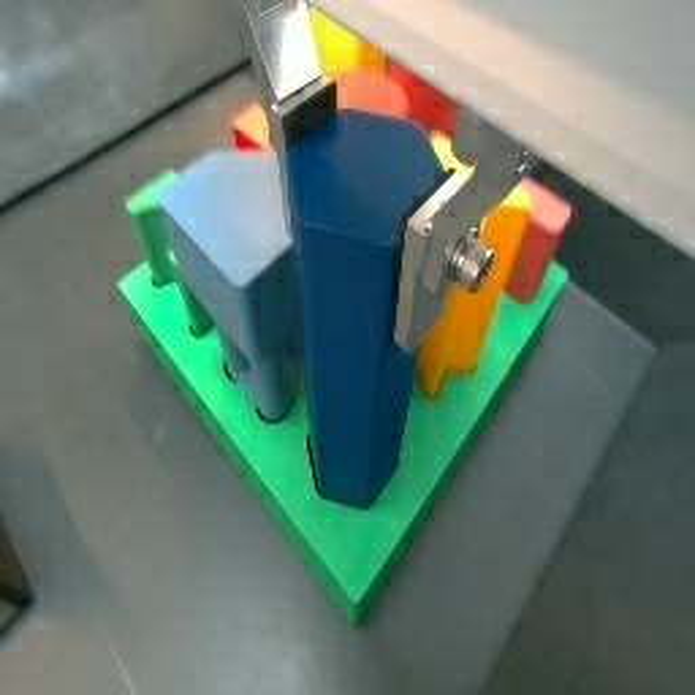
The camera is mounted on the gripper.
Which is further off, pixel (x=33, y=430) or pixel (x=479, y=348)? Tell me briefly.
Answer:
Pixel (x=33, y=430), I'd say.
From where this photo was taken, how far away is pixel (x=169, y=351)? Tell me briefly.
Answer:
27.3 centimeters or so.
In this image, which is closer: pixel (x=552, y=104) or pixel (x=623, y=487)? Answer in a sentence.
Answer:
Pixel (x=552, y=104) is nearer.
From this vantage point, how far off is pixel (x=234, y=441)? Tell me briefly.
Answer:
Estimated at 24.5 centimeters.
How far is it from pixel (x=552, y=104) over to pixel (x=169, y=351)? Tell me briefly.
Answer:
roughly 25.3 centimeters
